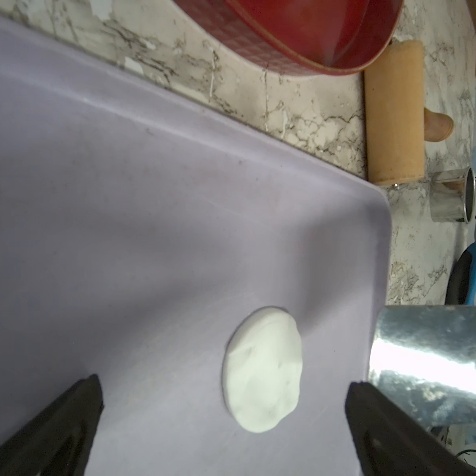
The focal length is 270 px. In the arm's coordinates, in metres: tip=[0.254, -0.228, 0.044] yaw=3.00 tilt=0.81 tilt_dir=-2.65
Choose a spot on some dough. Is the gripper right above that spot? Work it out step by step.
Dough: at (264, 351)
Where the gripper would land: (176, 362)
Gap right in the picture ≈ 0.058 m
Gap up in the picture ≈ -0.010 m (as if seen from straight overhead; perspective puts the point's pixel above the landing spot)
Picture right, in the arm's axes = (cos(yaw), sin(yaw)) = (cos(3.00), sin(3.00)) = (-0.990, 0.141)
Picture up, in the arm's axes = (-sin(yaw), cos(yaw)) = (-0.141, -0.990)
Move = gap right × picture right + gap up × picture up = 0.058 × (-0.990, 0.141) + (-0.010) × (-0.141, -0.990) = (-0.056, 0.018) m
Target = tip + move = (0.254, -0.228) + (-0.056, 0.018) = (0.198, -0.210) m
Distance to move = √((-0.056)² + 0.018²) = 0.059 m
Lined up (within 0.02 m)? 0.059 ≥ 0.02, so no
